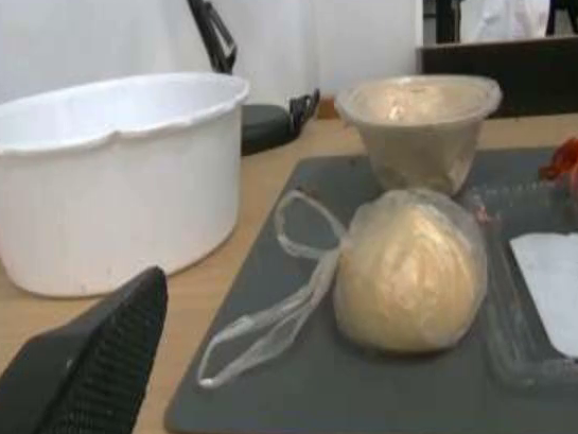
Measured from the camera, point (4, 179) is 35.2 centimetres away.
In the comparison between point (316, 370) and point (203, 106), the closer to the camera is point (316, 370).
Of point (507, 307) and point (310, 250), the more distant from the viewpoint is point (310, 250).
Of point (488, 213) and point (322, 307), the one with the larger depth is point (488, 213).
